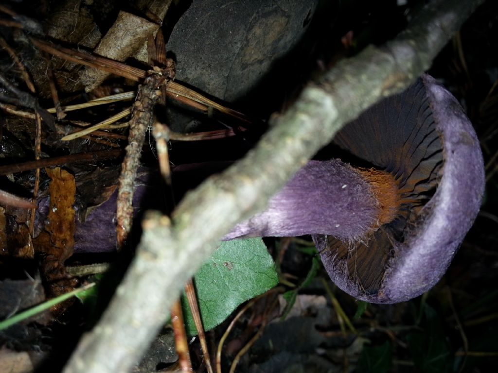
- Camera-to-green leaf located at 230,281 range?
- Roughly 13.3cm
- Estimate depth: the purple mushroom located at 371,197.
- Roughly 12.9cm
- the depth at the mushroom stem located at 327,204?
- Roughly 12.5cm
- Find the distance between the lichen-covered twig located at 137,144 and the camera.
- Roughly 11.9cm
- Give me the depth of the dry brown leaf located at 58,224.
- Roughly 12.2cm
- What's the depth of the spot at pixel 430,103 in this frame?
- Roughly 11.2cm
